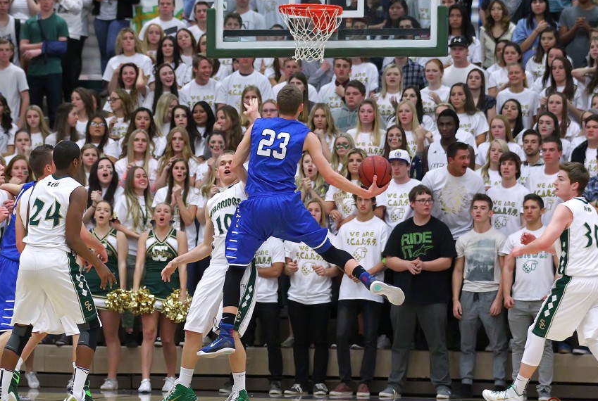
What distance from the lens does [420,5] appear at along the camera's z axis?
70.4 feet

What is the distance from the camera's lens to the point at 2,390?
16.2 metres

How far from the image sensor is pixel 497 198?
23.0m

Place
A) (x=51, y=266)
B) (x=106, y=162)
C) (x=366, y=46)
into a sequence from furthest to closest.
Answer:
(x=106, y=162) → (x=366, y=46) → (x=51, y=266)

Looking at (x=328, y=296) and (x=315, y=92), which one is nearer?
(x=328, y=296)

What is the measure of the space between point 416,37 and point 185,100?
8130 millimetres

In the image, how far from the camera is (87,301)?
16.3 m

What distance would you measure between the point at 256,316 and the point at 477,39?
8.64 meters

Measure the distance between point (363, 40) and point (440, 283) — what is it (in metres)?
2.97

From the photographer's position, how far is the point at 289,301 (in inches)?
891

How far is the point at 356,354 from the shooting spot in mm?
23226

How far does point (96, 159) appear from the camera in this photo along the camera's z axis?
25478 millimetres

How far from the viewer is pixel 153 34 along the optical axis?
31.4 metres

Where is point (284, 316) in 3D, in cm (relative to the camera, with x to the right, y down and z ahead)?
(-18, 144, 2423)

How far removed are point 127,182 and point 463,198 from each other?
14.2 ft

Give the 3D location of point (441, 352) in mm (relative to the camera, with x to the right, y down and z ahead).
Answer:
(1585, 1699, 21843)

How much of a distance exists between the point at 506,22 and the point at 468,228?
750cm

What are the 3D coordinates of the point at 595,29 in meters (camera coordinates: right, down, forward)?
(4.12, -2.38, 27.27)

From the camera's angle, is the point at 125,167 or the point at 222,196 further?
the point at 125,167

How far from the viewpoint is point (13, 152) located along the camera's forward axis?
27.4 metres

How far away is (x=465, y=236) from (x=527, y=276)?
1005mm

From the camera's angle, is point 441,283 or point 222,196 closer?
point 222,196

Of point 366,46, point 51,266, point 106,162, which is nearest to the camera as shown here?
point 51,266
